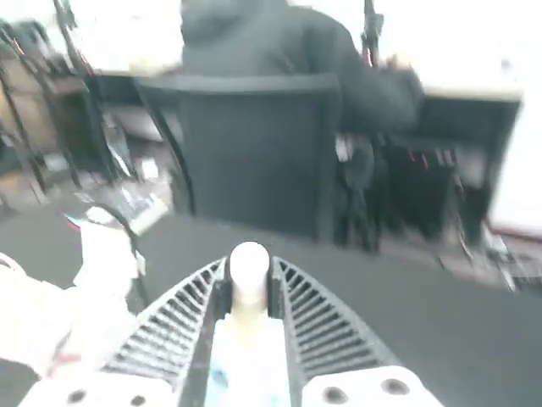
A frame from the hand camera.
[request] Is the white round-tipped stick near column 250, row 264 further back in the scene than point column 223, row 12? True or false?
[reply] False
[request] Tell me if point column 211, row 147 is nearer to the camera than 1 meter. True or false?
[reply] True
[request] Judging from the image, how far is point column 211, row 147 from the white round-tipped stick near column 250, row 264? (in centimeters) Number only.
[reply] 65.2
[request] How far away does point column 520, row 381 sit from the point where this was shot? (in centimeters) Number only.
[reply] 36.9
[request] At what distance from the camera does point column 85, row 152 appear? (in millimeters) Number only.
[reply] 2352
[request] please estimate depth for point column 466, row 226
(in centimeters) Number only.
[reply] 166.3
